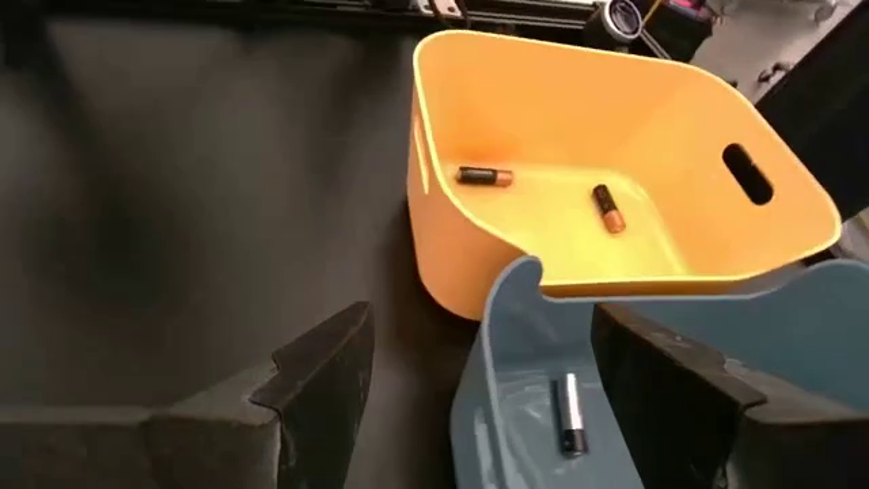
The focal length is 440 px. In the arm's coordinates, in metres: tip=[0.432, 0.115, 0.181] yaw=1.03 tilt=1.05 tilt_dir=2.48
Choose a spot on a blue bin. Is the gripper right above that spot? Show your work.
Blue bin: at (789, 333)
Going straight down, the gripper lands at: (390, 477)
Error right in the image ≈ 0.257 m
Error up in the image ≈ 0.087 m
Image right, in the arm's axes = (cos(yaw), sin(yaw)) = (cos(1.03), sin(1.03)) = (0.515, 0.857)
Image up, in the arm's axes = (-sin(yaw), cos(yaw)) = (-0.857, 0.515)
Move = error right * image right + error up * image up = 0.257 * (0.515, 0.857) + 0.087 * (-0.857, 0.515) = (0.058, 0.265) m
New position = tip + move = (0.432, 0.115) + (0.058, 0.265) = (0.490, 0.380) m
Length of the move = sqrt(0.058^2 + 0.265^2) = 0.271 m
Lined up (within 0.02 m)? 0.271 >= 0.02, so no
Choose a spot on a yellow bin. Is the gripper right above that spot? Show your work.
Yellow bin: at (575, 116)
Going straight down, the gripper lands at: (390, 477)
Error right in the image ≈ 0.135 m
Error up in the image ≈ 0.280 m
Image right, in the arm's axes = (cos(yaw), sin(yaw)) = (cos(1.03), sin(1.03)) = (0.515, 0.857)
Image up, in the arm's axes = (-sin(yaw), cos(yaw)) = (-0.857, 0.515)
Move = error right * image right + error up * image up = 0.135 * (0.515, 0.857) + 0.280 * (-0.857, 0.515) = (-0.170, 0.260) m
New position = tip + move = (0.432, 0.115) + (-0.170, 0.260) = (0.262, 0.375) m
Length of the move = sqrt((-0.170)^2 + 0.260^2) = 0.311 m
Lined up (within 0.02 m)? 0.311 >= 0.02, so no
